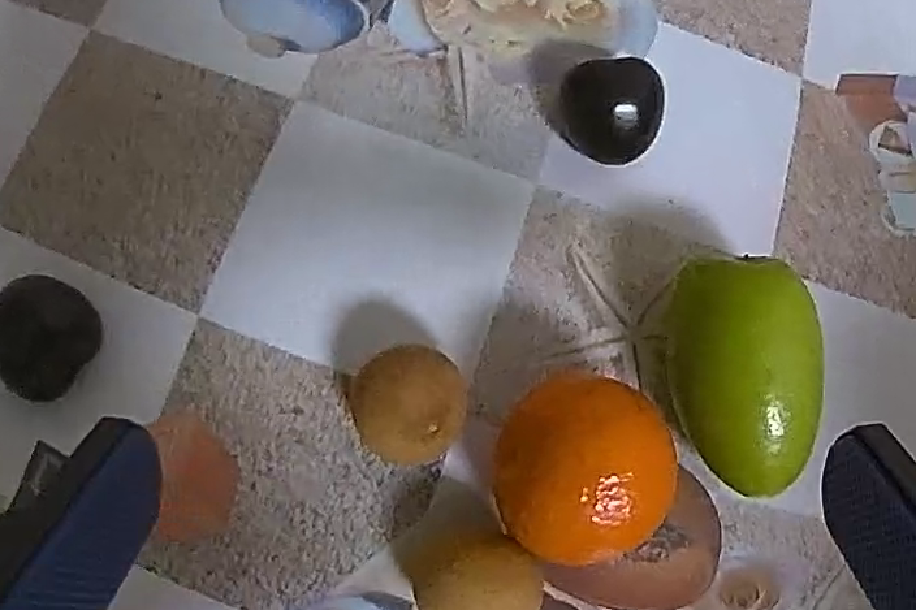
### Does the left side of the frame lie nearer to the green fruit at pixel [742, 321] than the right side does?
no

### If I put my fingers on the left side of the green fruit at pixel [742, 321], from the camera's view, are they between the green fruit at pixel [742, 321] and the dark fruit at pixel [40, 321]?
yes

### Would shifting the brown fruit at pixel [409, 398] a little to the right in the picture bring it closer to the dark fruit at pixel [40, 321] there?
no

